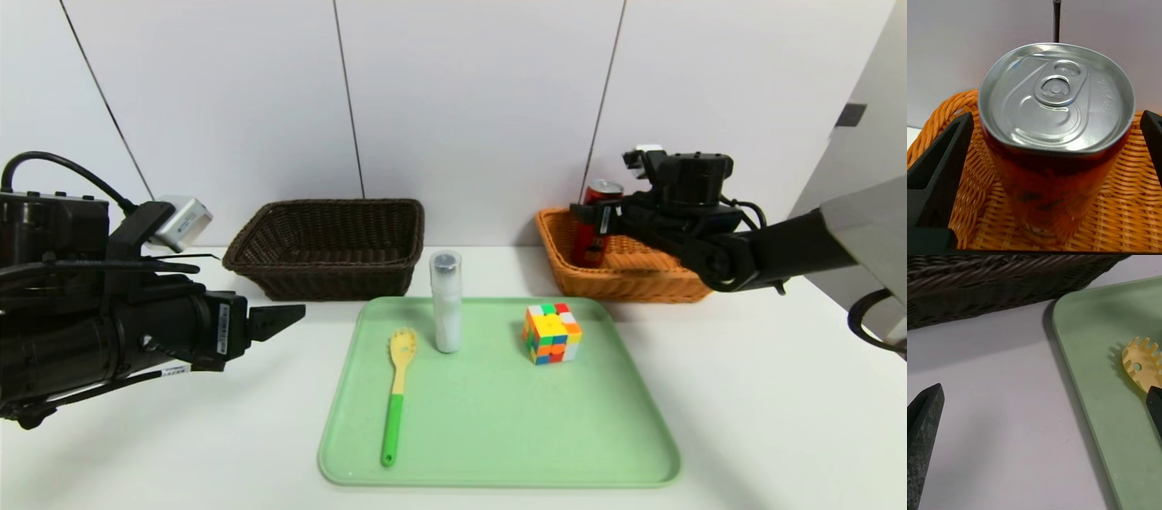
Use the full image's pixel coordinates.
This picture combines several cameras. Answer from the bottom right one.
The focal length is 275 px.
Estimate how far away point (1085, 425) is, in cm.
26.4
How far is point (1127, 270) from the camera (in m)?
0.332
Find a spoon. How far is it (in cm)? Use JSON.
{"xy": [1143, 365], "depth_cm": 28.0}
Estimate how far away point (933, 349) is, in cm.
27.8
